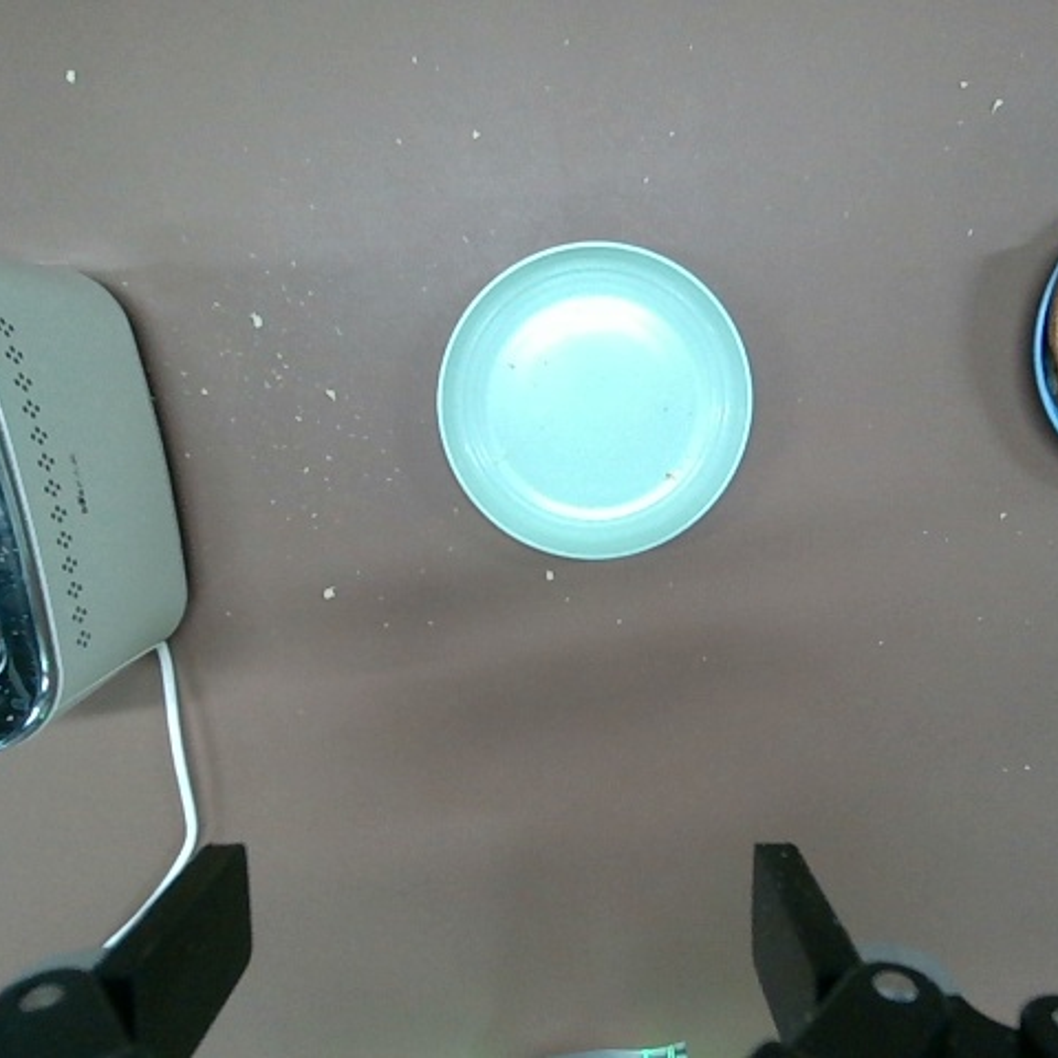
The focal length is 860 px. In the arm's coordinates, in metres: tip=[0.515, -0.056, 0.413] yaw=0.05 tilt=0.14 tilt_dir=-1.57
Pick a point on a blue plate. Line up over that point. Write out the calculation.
Blue plate: pixel (591, 380)
Spot straight below the gripper: (545, 487)
Offset right in the image ≈ 0.032 m
Offset up in the image ≈ 0.071 m
Image right, in the arm's axes = (cos(yaw), sin(yaw)) = (cos(0.05), sin(0.05)) = (0.999, 0.050)
Image up, in the arm's axes = (-sin(yaw), cos(yaw)) = (-0.050, 0.999)
Move = offset right × image right + offset up × image up = 0.032 × (0.999, 0.050) + 0.071 × (-0.050, 0.999) = (0.028, 0.073) m
Goal = tip + move = (0.515, -0.056) + (0.028, 0.073) = (0.543, 0.017) m
Distance to move = √(0.028² + 0.073²) = 0.078 m
Lined up before the move (within 0.02 m)? 0.078 ≥ 0.02, so no
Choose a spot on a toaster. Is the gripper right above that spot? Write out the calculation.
Toaster: pixel (14, 560)
Spot straight below the gripper: (545, 487)
Offset right in the image ≈ -0.245 m
Offset up in the image ≈ 0.002 m
Image right, in the arm's axes = (cos(yaw), sin(yaw)) = (cos(0.05), sin(0.05)) = (0.999, 0.050)
Image up, in the arm's axes = (-sin(yaw), cos(yaw)) = (-0.050, 0.999)
Move = offset right × image right + offset up × image up = -0.245 × (0.999, 0.050) + 0.002 × (-0.050, 0.999) = (-0.245, -0.010) m
Goal = tip + move = (0.515, -0.056) + (-0.245, -0.010) = (0.270, -0.066) m
Distance to move = √((-0.245)² + (-0.010)²) = 0.245 m
Lined up (within 0.02 m)? 0.245 ≥ 0.02, so no
